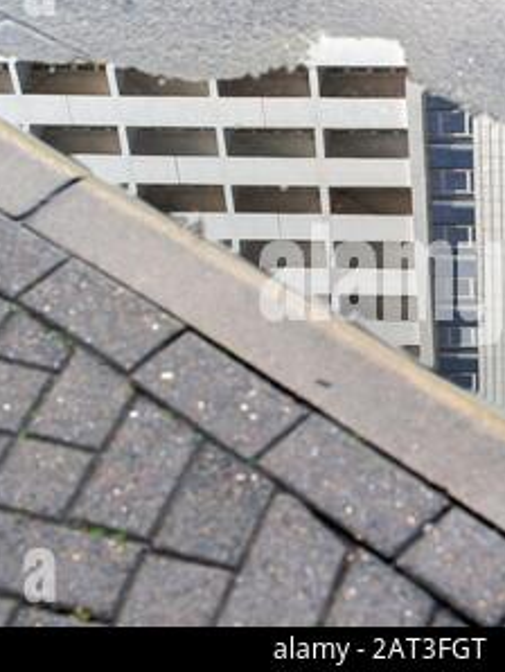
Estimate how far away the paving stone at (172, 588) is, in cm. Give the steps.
Edge pixels: (128, 592), (224, 591)
Actual size ≈ 21.5 cm
Size in pixels = sqrt((224 - 128)^2 + (592 - 591)^2) = 96 px
Focal length ≈ 1290 px
Depth = focal length * actual size / size in pixels = 1290 * 21.5 / 96 = 288.9 cm
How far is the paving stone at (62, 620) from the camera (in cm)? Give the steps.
Edge pixels: (13, 622), (101, 625)
Actual size ≈ 19.3 cm
Size in pixels = sqrt((101 - 13)^2 + (625 - 622)^2) = 88 px
Depth = focal length * actual size / size in pixels = 1290 * 19.3 / 88 = 282.9 cm
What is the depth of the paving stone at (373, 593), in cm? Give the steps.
Edge pixels: (332, 606), (432, 606)
Actual size ≈ 22.2 cm
Size in pixels = 432 - 332 = 100 px
Depth = focal length * actual size / size in pixels = 1290 * 22.2 / 100 = 286.4 cm
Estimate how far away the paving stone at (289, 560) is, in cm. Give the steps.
Edge pixels: (284, 495), (230, 625)
Actual size ≈ 31.9 cm
Size in pixels = sqrt((284 - 230)^2 + (625 - 495)^2) = 141 px
Depth = focal length * actual size / size in pixels = 1290 * 31.9 / 141 = 291.9 cm
